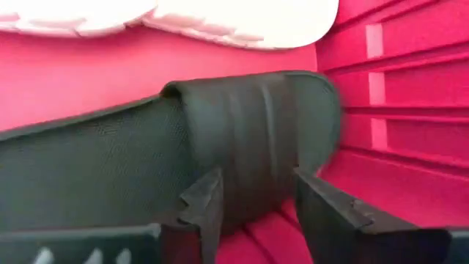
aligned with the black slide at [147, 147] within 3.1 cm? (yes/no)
No.
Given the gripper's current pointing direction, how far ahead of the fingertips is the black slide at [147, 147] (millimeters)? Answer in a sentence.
Ignoring sideways offset, the black slide at [147, 147] is ahead of the fingertips along the gripper's pointing direction by 24 mm.
